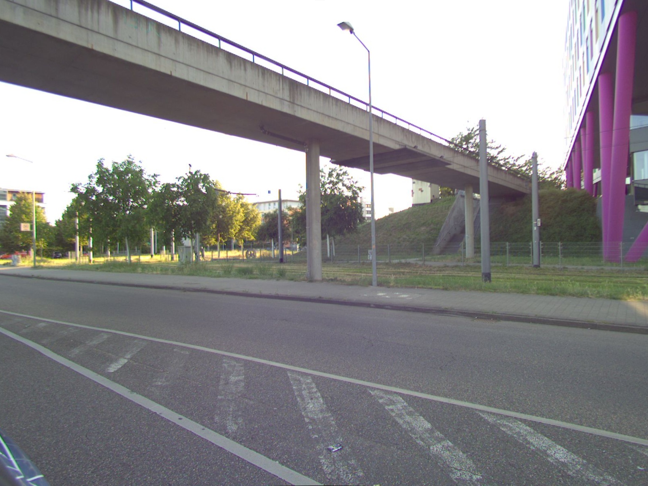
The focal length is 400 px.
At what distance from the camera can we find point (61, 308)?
10.4 meters

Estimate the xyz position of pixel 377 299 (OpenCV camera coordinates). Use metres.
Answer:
(1.50, 1.55, 11.36)

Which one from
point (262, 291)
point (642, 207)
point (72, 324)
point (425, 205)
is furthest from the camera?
point (425, 205)

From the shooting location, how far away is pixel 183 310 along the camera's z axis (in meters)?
10.2

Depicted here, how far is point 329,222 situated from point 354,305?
922 inches

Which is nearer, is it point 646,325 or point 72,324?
point 646,325

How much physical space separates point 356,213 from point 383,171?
27.8ft

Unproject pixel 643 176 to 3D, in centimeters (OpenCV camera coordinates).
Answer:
(2682, -545, 3403)

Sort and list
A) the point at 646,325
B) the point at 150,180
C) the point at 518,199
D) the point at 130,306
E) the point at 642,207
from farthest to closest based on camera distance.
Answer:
the point at 518,199 > the point at 642,207 > the point at 150,180 > the point at 130,306 > the point at 646,325

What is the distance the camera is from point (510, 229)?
35331 millimetres

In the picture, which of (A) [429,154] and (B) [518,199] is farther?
(B) [518,199]

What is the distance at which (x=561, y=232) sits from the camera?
104 ft

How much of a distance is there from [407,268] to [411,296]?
14471mm

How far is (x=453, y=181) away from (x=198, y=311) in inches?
947

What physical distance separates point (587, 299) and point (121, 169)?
27465mm

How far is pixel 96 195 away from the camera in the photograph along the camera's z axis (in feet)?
93.0

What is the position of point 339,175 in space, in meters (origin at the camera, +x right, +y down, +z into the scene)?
(1.26, -5.40, 33.49)

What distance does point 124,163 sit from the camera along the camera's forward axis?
2763 cm

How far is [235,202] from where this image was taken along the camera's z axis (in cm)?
6096

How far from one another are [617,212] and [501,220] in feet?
44.5

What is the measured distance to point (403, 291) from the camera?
12.8 metres

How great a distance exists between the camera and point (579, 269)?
67.2 ft

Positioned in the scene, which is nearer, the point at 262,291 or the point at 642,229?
the point at 262,291
